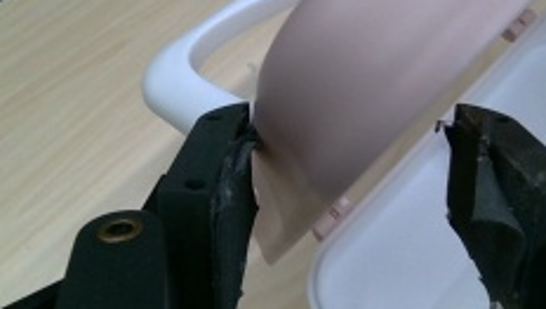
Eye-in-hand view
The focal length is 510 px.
Prompt: The point at (398, 3) is less than 130 millimetres from camera, true? (Y/N)
Response: Y.

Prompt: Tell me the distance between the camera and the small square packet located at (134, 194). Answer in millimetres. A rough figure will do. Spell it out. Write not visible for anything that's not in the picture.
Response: not visible

Prompt: What's the distance from my viewpoint to the point at (373, 38)? Answer in millimetres. A rough figure will do. Spell it out.
Response: Eighty-two millimetres.

Prompt: Point to the lid. Write not visible for anything that's not in the picture.
Response: (422, 12)

